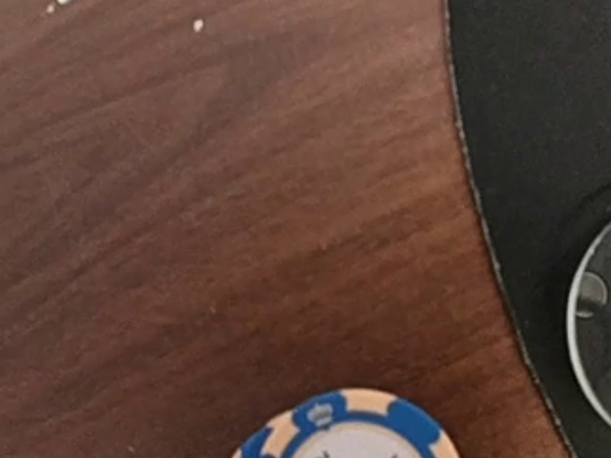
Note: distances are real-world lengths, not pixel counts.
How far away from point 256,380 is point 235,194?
1.83 inches

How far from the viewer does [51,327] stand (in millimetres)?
167

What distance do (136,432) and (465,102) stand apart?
0.385 feet

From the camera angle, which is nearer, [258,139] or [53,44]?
[258,139]

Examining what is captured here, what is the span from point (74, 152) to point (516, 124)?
0.399 feet

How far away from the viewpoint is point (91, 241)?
6.63 inches

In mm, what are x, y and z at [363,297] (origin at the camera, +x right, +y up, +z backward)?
(14, -16, -146)

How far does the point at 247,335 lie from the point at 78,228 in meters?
0.059

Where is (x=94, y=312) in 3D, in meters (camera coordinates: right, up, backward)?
(-0.057, -0.022, -0.164)

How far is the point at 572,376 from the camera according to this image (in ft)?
0.421

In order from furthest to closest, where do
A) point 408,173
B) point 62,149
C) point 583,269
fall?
point 62,149 > point 408,173 > point 583,269

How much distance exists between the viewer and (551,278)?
0.134 m

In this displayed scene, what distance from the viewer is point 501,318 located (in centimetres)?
13.7

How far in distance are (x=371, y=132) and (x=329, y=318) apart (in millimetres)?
46

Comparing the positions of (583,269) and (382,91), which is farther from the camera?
(382,91)

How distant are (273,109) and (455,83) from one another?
4.7 centimetres

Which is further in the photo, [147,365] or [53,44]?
[53,44]

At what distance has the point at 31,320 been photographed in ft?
0.555

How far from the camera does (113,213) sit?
0.168 meters

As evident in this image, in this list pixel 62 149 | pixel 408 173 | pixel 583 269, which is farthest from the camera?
pixel 62 149

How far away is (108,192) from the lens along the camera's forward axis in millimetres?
170

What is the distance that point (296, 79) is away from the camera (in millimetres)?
162

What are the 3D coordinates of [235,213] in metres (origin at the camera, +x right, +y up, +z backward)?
(-0.017, 0.004, -0.158)
